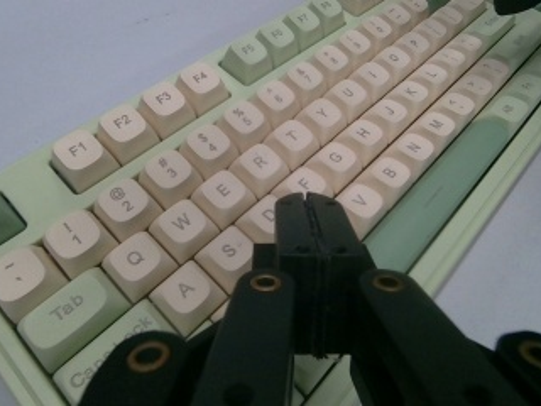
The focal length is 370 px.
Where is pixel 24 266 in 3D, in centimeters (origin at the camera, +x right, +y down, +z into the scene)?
(-7.4, 1.9, 10.8)

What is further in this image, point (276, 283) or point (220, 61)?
point (220, 61)

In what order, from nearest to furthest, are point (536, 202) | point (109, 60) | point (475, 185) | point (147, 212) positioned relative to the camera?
point (147, 212) < point (475, 185) < point (536, 202) < point (109, 60)

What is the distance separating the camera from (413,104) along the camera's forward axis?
16.6 centimetres

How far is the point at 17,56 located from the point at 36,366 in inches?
7.54

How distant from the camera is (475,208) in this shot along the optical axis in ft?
0.475

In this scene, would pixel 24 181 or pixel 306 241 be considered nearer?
pixel 306 241

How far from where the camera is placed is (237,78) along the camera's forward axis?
0.551ft

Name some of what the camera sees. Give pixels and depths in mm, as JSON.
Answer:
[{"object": "keys", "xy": [305, 180], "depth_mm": 139}]

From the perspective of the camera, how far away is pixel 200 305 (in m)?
0.111

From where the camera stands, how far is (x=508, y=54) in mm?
192

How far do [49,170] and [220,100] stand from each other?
7.2 cm

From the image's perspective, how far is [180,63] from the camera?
0.714 feet

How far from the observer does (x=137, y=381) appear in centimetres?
5.2

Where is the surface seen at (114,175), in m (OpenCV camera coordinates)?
(-0.058, -0.010, 0.135)

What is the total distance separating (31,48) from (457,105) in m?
0.240

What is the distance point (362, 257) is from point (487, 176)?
0.109 metres

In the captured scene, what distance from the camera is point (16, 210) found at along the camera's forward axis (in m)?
0.125
